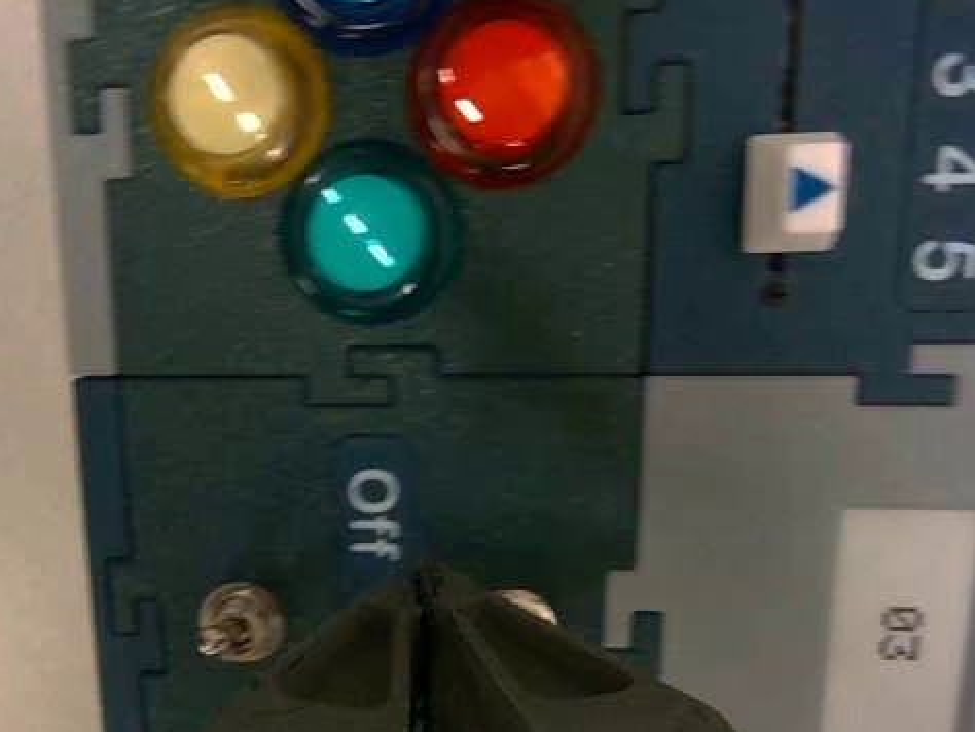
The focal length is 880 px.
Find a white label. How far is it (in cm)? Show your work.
Location: (906, 547)
Endpoints: (832, 623), (967, 636)
Size in pixels = sqrt((967 - 832)**2 + (636 - 623)**2) = 136 px
Real size ~ 2.5 cm
Distance = focal length * real size / size in pixels = 880 * 2.5 / 136 = 16.2 cm
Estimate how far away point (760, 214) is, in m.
0.153
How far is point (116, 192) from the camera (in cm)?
17.1
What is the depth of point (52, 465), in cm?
27.0
